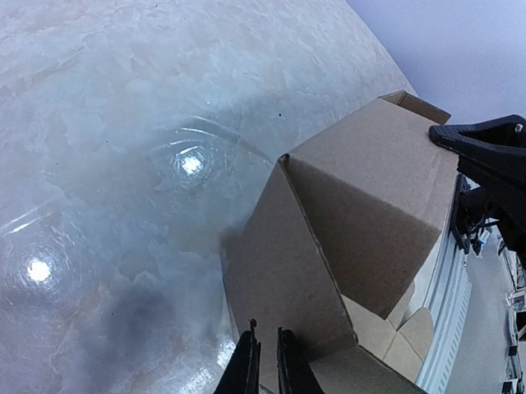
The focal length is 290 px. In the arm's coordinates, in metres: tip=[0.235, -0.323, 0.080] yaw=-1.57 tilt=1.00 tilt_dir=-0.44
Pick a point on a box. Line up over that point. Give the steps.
Box: pixel (346, 222)
Spot straight below the gripper: (267, 340)
Error right in the image ≈ 0.012 m
Error up in the image ≈ 0.038 m
Image right, in the arm's axes = (cos(yaw), sin(yaw)) = (cos(-1.57), sin(-1.57)) = (0.001, -1.000)
Image up, in the arm's axes = (-sin(yaw), cos(yaw)) = (1.000, 0.001)
Move = error right * image right + error up * image up = 0.012 * (0.001, -1.000) + 0.038 * (1.000, 0.001) = (0.038, -0.012) m
Goal = tip + move = (0.235, -0.323) + (0.038, -0.012) = (0.273, -0.335) m
Distance to move = sqrt(0.038^2 + (-0.012)^2) = 0.040 m
Lined up already (within 0.02 m)? 0.040 >= 0.02, so no
